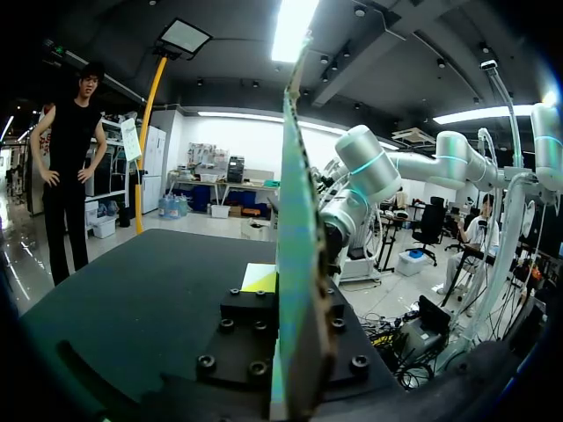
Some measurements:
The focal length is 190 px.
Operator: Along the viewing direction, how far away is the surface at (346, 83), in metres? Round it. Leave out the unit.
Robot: 2.72
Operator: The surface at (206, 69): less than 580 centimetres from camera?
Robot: Yep.
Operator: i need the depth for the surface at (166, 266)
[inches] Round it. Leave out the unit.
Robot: 16
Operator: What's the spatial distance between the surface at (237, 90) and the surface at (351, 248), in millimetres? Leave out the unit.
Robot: 4366
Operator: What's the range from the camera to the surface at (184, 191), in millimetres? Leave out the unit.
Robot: 4110
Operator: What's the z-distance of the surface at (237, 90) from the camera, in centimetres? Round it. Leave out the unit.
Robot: 394
